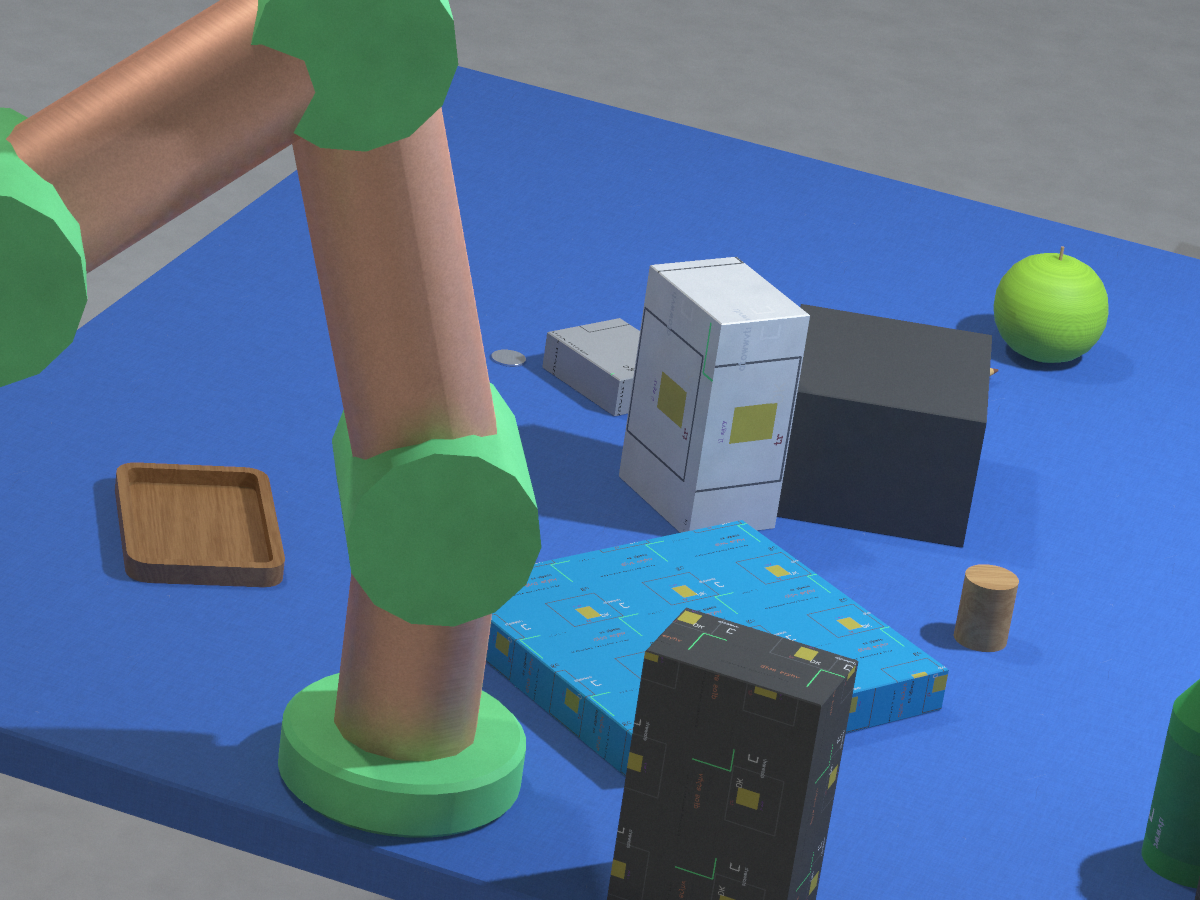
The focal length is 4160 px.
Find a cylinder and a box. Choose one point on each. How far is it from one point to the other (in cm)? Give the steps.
Cylinder: pixel (986, 608), depth ≈ 263.1 cm
Box: pixel (713, 394), depth ≈ 268.7 cm
Difference across the image ≈ 21.9 cm
Depth difference = 268.7 − 263.1 = 5.6 cm
Total distance = √(difference across the image² + depth difference²) = √(21.9² + 5.6²) = 22.6 cm
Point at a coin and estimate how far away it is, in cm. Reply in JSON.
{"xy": [508, 358], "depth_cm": 294.9}
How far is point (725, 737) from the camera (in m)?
2.245
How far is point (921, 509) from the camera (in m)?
2.766
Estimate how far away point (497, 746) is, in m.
2.386
